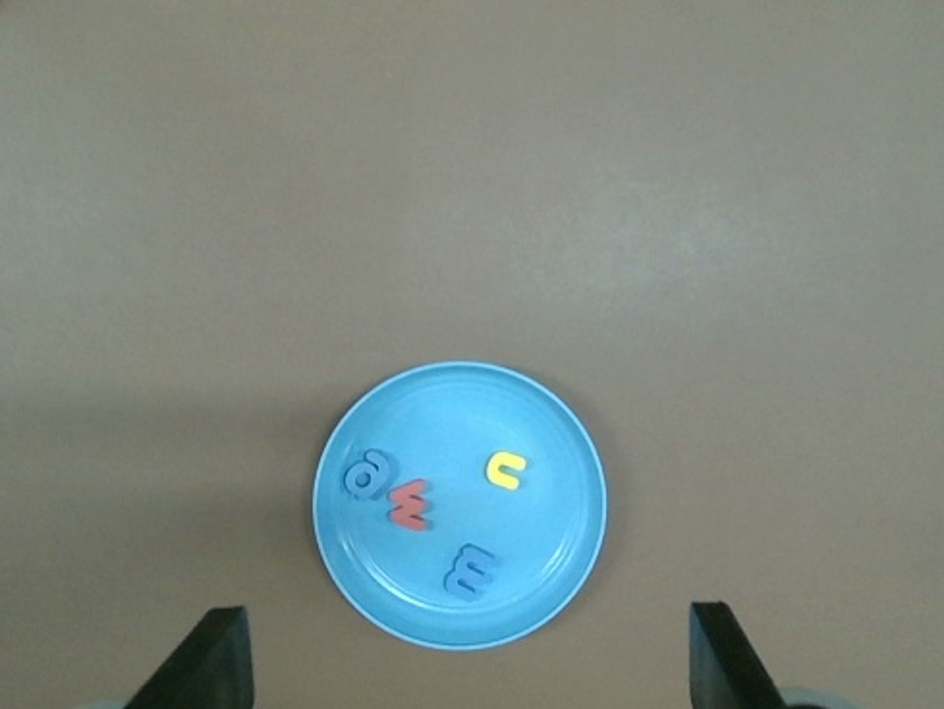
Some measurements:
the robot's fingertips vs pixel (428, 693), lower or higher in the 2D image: Higher
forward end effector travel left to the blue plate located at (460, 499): 35.0 cm
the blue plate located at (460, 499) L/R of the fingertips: Left
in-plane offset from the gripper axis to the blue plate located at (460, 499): 2.8 cm to the left, then 9.0 cm down
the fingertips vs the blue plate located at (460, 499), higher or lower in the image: Lower
